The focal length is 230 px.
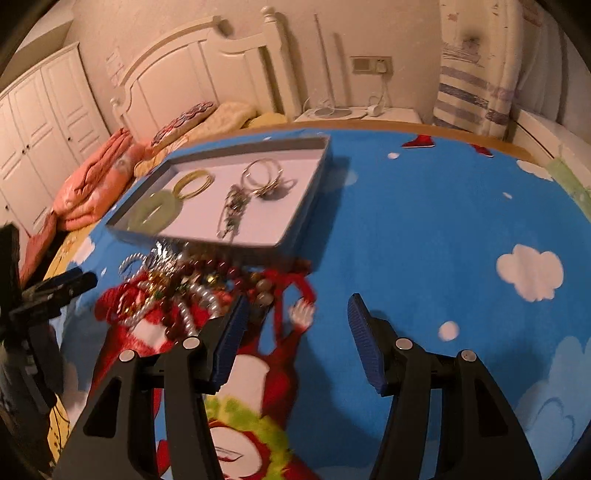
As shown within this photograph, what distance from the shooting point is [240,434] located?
96 mm

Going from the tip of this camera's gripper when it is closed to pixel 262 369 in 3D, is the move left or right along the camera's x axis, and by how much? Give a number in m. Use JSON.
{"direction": "left", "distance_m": 0.023}

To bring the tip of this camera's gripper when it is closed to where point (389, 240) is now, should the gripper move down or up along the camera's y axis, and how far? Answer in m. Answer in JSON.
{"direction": "up", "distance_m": 0.040}

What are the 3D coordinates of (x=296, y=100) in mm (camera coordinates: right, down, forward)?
(-5, -671, 909)

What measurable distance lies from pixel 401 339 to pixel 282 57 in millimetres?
1073

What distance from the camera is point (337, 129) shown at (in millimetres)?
323

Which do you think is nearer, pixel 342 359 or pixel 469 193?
pixel 342 359

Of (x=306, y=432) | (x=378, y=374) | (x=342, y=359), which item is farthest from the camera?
(x=342, y=359)

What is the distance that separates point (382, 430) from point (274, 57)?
1.14m

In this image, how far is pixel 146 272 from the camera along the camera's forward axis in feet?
0.64

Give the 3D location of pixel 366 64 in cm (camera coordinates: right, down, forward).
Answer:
(29.1, -75.6, 70.2)

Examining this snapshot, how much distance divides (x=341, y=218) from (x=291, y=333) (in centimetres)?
10.7

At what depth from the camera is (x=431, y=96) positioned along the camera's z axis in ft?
2.27

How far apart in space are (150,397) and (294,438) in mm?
81

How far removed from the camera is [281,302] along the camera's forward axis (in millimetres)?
154

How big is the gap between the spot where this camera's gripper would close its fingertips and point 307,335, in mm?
22

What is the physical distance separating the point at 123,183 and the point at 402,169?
123.4 centimetres

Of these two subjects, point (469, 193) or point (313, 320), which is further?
point (469, 193)

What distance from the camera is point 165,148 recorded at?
2.779ft

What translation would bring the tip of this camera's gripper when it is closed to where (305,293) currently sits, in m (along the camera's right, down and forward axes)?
(0.004, -0.002, 0.026)

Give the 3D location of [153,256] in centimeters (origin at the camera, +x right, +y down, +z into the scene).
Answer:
(-14.5, 1.2, 19.6)

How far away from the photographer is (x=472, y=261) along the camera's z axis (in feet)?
0.45

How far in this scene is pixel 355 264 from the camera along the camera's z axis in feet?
0.53

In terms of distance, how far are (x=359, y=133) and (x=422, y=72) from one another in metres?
0.77

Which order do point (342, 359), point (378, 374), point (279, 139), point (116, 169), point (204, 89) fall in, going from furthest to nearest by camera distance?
1. point (204, 89)
2. point (116, 169)
3. point (279, 139)
4. point (342, 359)
5. point (378, 374)

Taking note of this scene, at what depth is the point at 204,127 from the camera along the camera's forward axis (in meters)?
0.82

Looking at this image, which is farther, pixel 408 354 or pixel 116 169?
pixel 116 169
